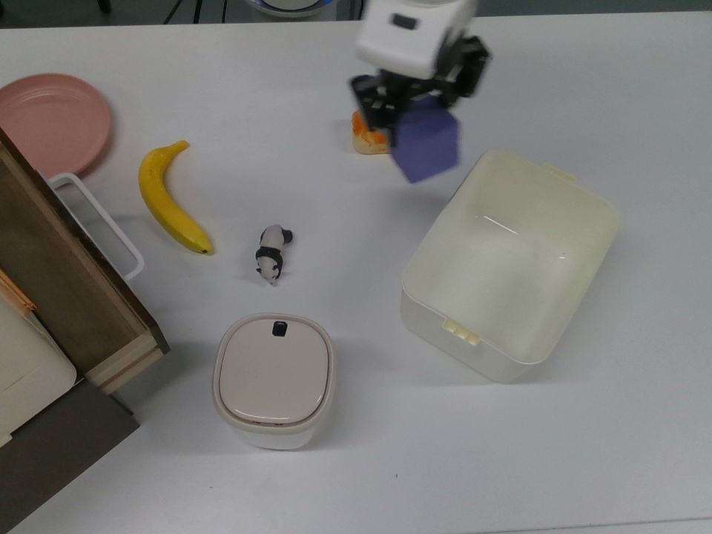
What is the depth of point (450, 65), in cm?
59.4
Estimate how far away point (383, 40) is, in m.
0.511
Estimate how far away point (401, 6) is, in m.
0.513
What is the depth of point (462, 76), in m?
0.685
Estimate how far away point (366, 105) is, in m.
0.637
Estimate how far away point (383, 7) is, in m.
0.516
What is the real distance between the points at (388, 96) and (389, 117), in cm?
2.0
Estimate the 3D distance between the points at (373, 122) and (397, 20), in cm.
15.7
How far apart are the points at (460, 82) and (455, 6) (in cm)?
17.7
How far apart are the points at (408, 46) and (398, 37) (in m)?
0.011
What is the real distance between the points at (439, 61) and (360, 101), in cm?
8.6
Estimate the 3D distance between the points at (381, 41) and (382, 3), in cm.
3.2
